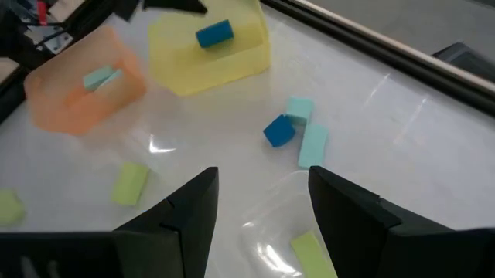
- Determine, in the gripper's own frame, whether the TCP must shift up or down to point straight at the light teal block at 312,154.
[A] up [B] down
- [B]
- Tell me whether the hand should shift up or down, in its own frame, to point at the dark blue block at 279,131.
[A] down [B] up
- [A]
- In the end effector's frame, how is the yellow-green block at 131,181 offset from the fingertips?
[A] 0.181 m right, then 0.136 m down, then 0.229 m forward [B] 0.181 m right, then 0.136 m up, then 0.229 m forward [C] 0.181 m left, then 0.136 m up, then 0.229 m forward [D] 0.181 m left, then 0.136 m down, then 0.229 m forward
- [D]
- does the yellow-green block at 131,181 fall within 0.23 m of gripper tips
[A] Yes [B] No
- [B]
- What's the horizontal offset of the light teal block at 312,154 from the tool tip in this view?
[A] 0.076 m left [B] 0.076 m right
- [B]
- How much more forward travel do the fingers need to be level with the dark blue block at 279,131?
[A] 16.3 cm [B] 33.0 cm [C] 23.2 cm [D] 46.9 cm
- [C]
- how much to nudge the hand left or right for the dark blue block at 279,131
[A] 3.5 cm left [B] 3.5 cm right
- [B]
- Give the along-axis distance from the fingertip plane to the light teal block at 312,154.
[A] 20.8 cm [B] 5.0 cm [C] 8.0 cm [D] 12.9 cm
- [A]
